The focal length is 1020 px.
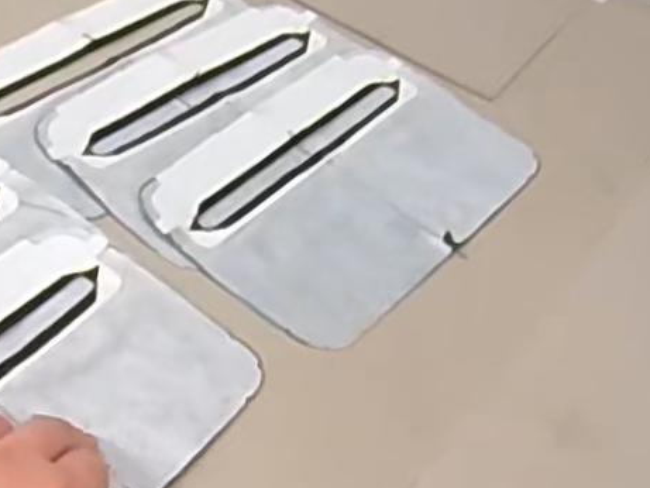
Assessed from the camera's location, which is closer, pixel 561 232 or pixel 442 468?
pixel 442 468

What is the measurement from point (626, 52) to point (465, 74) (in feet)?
0.356

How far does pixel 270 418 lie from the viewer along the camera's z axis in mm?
422

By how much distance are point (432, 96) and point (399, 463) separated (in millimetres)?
242

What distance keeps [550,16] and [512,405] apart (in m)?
0.310

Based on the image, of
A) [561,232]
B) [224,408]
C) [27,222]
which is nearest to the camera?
[224,408]

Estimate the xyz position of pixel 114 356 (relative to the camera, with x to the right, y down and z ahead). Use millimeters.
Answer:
(-89, 48, 425)

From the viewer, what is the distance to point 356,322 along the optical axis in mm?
466

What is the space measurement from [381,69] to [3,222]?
243mm

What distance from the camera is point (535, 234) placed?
52.7 cm

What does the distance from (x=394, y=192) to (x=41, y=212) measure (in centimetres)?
17.9

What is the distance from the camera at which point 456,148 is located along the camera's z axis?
0.562 metres

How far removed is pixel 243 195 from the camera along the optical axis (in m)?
0.507

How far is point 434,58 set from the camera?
613mm

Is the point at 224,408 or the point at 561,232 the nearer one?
the point at 224,408

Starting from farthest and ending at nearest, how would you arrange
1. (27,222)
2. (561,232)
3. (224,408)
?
(561,232), (27,222), (224,408)

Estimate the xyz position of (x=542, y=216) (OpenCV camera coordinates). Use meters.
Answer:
(0.109, -0.014, 0.537)

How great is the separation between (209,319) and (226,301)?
13 mm

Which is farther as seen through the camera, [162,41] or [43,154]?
[162,41]

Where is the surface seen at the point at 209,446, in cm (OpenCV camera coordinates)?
(-4.6, 8.1, 40.5)

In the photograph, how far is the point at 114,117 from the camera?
0.531 metres

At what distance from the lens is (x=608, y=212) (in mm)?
550

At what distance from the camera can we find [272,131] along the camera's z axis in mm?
540
